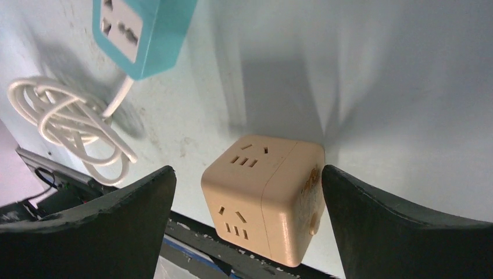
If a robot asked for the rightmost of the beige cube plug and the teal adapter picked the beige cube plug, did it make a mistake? No
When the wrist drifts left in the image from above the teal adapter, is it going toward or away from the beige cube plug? Away from
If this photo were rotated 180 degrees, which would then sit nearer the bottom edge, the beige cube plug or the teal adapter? The teal adapter
